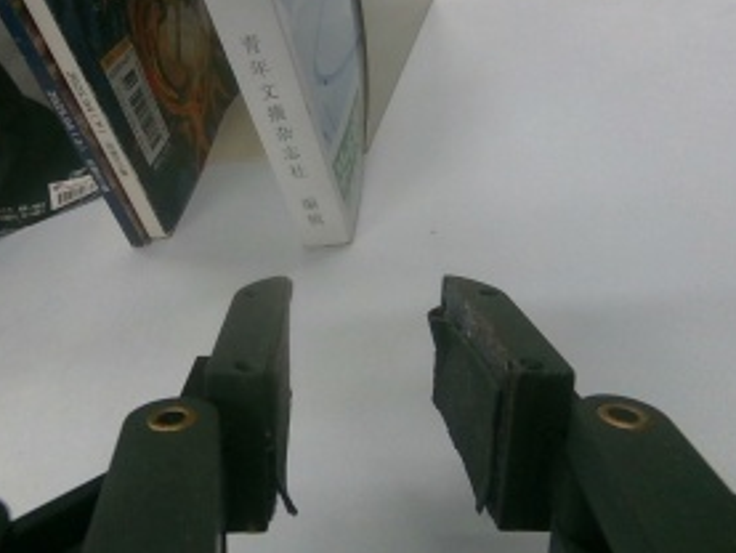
farther from camera: the spot at (89, 418) or the spot at (131, 78)?
=> the spot at (131, 78)
farther from camera: the spot at (399, 73) or the spot at (498, 166)?
=> the spot at (399, 73)
farther from camera: the spot at (482, 107) or the spot at (17, 471)?
=> the spot at (482, 107)
distance the spot at (304, 184) and the spot at (482, 107)
[cm]
=> around 9.1 centimetres
From this vantage point, how far off is the spot at (304, 184), in cm?
=> around 17.1 centimetres
Taking depth into account, what's the distance between the spot at (89, 418) and the spot at (17, 471), in cm?
=> around 2.4 centimetres
how far apart the spot at (131, 78) and the spot at (399, 73)
[cm]
=> around 11.7 centimetres
